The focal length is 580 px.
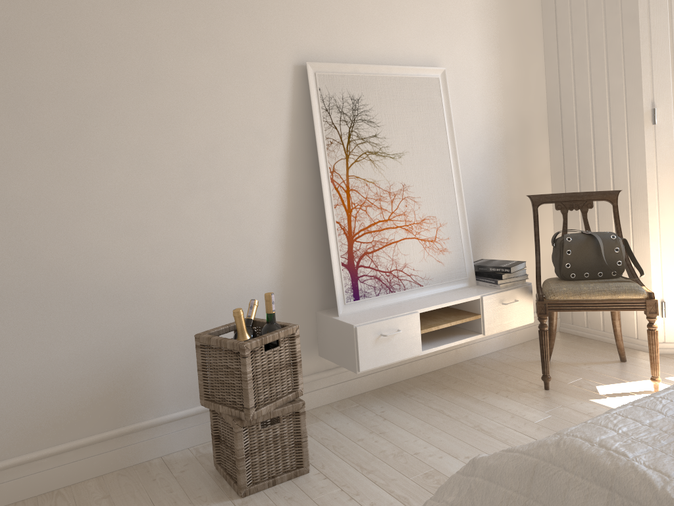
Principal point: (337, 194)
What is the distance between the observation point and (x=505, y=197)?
11.1ft

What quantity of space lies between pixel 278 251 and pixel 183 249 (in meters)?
0.43

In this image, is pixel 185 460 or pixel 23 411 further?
pixel 185 460

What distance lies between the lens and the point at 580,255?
9.20 ft

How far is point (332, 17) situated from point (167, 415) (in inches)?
75.4

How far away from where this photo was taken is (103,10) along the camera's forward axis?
7.35 ft

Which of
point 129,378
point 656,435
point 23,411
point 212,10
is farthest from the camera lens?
point 212,10

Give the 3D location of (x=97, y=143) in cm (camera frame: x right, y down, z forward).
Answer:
(-92, -20, 223)

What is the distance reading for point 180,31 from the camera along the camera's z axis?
94.4 inches

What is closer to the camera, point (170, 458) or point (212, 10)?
point (170, 458)

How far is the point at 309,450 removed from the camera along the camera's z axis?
2.31 m

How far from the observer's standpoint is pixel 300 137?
269cm

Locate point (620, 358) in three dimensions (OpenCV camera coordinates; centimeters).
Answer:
(148, 85, 302)

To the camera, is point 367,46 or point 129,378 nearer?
point 129,378

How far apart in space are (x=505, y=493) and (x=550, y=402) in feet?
4.98

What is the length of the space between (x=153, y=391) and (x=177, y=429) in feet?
0.64

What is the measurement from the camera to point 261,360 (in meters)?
2.07

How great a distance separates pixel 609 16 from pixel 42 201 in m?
2.96

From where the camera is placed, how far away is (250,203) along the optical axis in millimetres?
2559

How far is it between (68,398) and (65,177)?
83 centimetres

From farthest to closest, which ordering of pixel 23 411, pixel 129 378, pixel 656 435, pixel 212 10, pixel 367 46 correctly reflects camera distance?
pixel 367 46 > pixel 212 10 > pixel 129 378 > pixel 23 411 > pixel 656 435

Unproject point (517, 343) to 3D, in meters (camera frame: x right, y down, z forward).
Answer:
(1.07, 0.88, 3.43)

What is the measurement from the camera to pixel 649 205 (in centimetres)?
309
